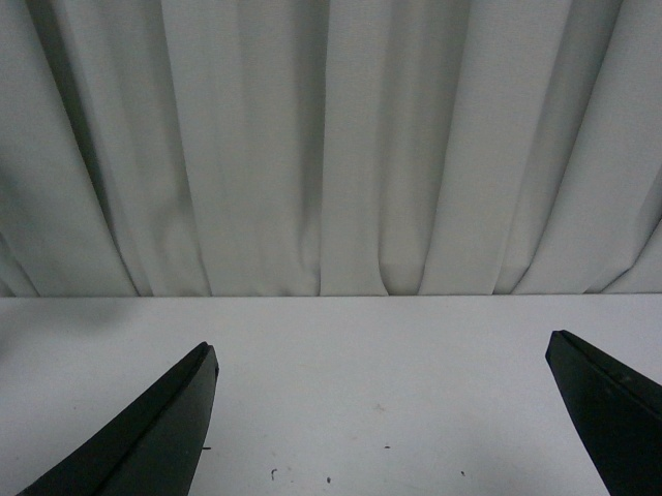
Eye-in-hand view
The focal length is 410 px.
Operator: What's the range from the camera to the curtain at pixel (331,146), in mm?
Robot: 403 millimetres
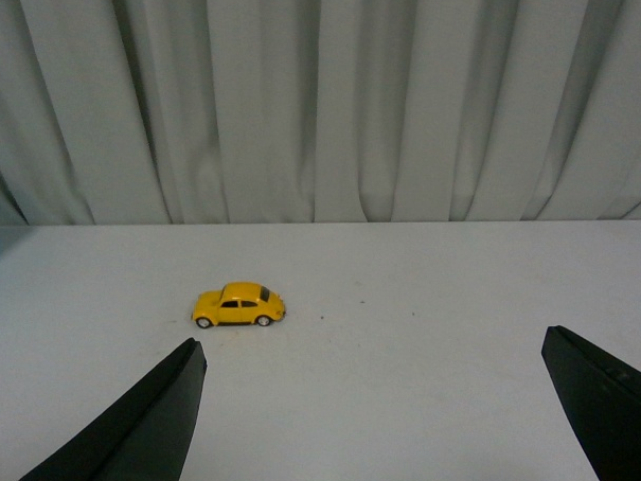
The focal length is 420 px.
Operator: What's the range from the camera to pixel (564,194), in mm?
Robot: 650 millimetres
